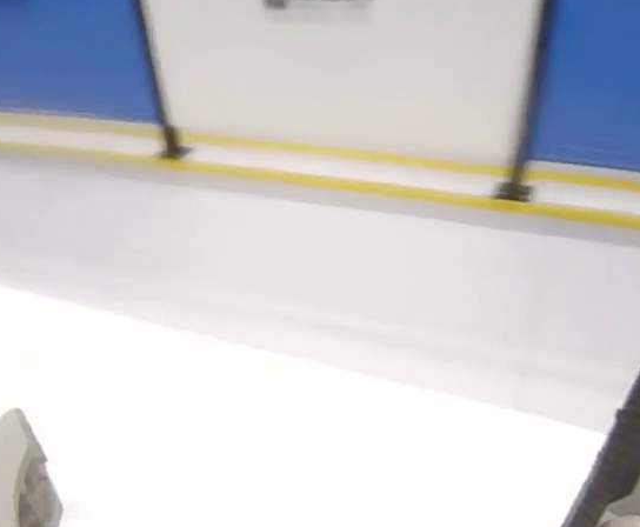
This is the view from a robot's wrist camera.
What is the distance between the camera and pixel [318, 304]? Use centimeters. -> From the lens, pixel [318, 304] is about 166.1 cm away.
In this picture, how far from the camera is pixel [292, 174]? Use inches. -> From the lens, pixel [292, 174] is about 90.6 in away.
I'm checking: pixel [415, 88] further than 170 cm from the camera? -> Yes
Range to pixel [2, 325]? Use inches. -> Pixel [2, 325] appears at a camera distance of 23.6 in.
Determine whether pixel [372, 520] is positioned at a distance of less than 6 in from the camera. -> No
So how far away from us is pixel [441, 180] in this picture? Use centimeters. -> The range from the camera to pixel [441, 180] is 216.0 cm.
